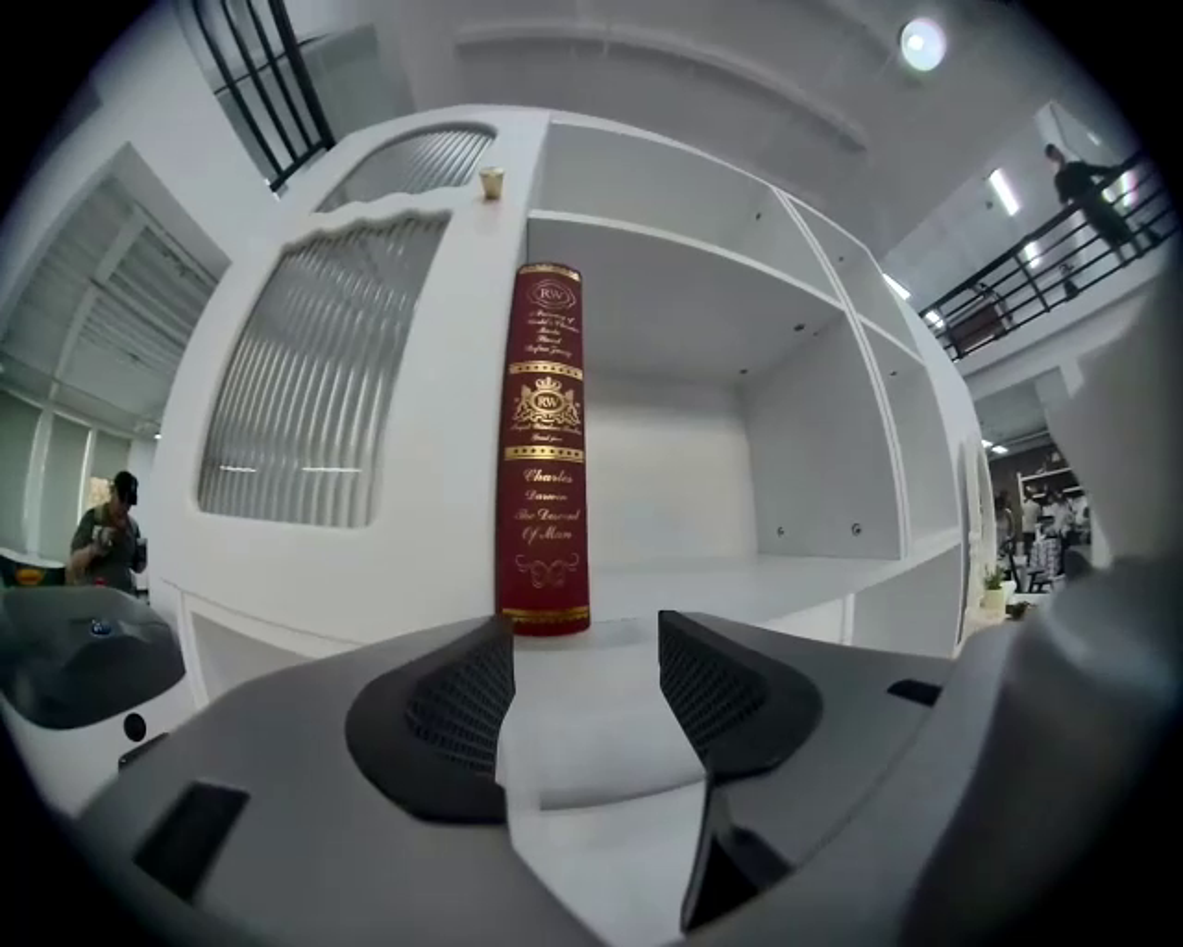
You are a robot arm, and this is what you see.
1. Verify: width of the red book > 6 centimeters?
Nope.
